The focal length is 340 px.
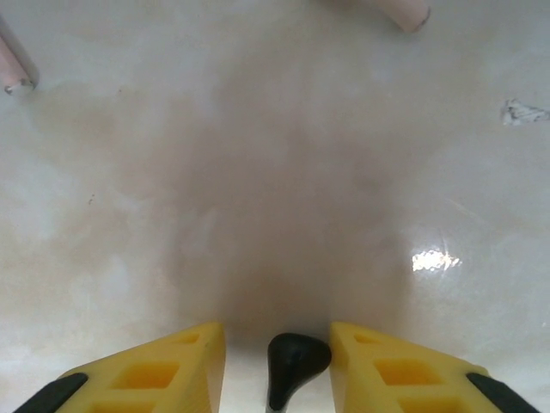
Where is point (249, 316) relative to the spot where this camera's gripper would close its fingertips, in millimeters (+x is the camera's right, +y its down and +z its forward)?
(-8, -6, 0)

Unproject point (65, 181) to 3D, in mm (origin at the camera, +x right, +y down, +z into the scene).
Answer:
(-56, -7, 89)

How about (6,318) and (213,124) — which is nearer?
(213,124)

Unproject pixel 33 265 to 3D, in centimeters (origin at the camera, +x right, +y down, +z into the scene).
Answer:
(-7.0, 1.6, 9.7)

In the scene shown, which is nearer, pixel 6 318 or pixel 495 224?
pixel 495 224

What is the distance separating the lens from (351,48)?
0.242ft

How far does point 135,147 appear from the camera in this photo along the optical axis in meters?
0.09

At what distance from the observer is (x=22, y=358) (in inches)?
4.19

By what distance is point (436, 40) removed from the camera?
0.235ft

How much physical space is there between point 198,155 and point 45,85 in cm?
4.2

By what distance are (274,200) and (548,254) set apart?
0.221 ft

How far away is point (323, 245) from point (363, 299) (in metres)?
0.02

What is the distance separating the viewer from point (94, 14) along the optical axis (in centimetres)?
7.8

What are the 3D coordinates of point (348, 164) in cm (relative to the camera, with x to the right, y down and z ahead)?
(1.7, -1.1, 8.0)

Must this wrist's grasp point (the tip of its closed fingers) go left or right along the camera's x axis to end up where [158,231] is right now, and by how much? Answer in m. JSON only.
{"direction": "left", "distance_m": 0.032}

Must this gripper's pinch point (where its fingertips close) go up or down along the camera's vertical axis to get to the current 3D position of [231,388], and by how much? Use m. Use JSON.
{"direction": "down", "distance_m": 0.018}

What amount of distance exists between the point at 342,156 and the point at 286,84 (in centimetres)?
2.1

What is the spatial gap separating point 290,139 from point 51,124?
0.06 meters

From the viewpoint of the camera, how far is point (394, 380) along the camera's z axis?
0.07 metres

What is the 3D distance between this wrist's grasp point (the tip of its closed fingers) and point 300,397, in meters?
0.02

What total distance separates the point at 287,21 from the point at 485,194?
60 millimetres

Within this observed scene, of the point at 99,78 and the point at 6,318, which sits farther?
the point at 6,318

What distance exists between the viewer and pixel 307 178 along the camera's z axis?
8.2cm

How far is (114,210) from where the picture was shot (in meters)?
0.09

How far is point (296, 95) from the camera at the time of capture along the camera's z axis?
0.254 feet
